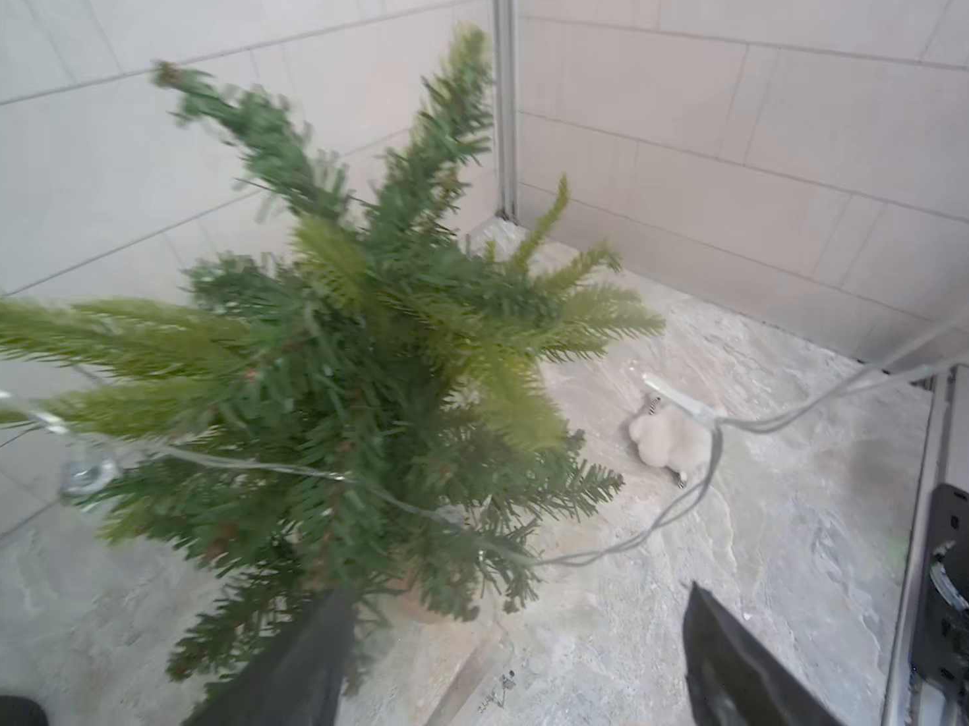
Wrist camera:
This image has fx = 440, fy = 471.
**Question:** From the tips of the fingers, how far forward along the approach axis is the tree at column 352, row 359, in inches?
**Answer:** ~4.1 in

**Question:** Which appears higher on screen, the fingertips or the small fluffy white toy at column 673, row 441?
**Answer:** The small fluffy white toy at column 673, row 441

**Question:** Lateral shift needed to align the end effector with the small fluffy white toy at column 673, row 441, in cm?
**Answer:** Right: 17.1 cm

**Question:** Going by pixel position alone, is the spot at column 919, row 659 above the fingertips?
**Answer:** No

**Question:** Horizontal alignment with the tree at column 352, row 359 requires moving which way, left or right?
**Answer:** Left

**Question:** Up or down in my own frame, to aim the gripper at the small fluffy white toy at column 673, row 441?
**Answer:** Down

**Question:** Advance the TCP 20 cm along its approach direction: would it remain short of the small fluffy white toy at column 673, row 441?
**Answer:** Yes

